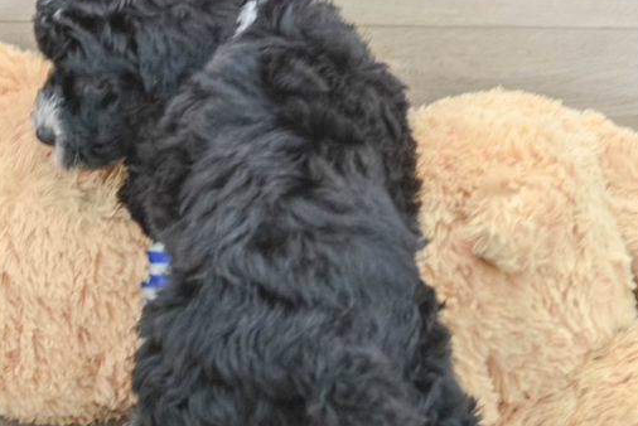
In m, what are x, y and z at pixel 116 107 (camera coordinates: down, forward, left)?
(-0.08, 0.61, 0.15)

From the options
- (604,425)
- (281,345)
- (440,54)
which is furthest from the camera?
(440,54)

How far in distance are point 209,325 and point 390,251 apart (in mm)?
127

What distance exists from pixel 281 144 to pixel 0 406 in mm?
423

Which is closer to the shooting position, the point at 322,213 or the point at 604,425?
the point at 322,213

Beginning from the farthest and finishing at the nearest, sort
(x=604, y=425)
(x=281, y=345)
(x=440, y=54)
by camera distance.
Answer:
(x=440, y=54), (x=604, y=425), (x=281, y=345)

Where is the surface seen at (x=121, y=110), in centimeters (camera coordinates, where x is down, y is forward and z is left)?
(-8, 61, 14)

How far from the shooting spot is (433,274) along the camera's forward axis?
70cm

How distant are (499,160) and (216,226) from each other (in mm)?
264

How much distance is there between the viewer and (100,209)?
73 centimetres

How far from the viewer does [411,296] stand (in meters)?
0.58

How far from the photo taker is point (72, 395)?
774 mm

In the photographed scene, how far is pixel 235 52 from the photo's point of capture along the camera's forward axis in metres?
0.59

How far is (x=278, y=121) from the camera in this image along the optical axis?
0.57 m

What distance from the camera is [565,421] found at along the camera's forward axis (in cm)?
73

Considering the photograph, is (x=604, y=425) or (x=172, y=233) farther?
(x=604, y=425)

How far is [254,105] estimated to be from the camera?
1.87 feet

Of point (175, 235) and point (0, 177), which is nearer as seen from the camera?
point (175, 235)

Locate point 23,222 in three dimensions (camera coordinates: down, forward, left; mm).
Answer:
(8, 734, 257)

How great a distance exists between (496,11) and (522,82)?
0.08 meters

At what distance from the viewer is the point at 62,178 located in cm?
73

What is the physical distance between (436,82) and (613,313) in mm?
294

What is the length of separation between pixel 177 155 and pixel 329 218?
122 millimetres
